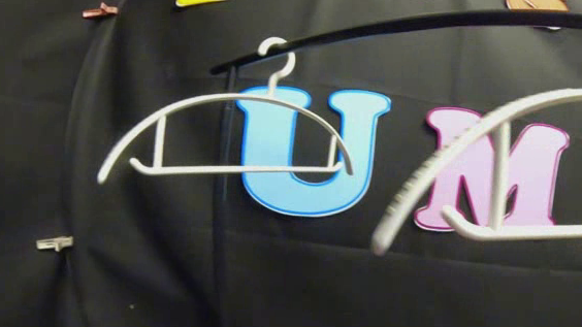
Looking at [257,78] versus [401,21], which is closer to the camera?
[401,21]

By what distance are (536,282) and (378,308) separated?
1.223ft

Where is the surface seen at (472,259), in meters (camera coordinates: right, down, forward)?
(0.369, 0.217, 0.574)

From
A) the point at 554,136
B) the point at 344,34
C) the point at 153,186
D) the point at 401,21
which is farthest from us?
the point at 153,186

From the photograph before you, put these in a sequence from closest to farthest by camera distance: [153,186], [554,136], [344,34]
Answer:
[344,34] < [554,136] < [153,186]

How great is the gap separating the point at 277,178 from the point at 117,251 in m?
0.51

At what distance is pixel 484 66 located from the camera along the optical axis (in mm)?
631

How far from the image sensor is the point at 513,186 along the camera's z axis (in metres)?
0.58

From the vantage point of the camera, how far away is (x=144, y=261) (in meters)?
0.76

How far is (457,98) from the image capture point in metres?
0.64

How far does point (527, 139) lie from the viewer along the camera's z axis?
1.904ft

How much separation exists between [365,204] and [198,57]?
56.2 centimetres

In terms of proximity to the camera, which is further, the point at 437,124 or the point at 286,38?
the point at 286,38

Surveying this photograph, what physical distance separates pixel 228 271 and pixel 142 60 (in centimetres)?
65.4

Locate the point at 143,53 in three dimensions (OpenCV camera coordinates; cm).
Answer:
(-41.0, -35.1, 79.0)

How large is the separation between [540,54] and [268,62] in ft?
2.13

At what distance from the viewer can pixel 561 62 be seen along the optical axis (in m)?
0.59

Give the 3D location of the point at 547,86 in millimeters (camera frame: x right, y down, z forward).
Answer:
(580, -248, 594)

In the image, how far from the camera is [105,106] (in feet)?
2.62

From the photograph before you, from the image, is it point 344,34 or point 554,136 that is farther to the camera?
point 554,136

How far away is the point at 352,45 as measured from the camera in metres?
0.70

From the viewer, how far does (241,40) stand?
0.74 m

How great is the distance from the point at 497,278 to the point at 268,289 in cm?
51.0
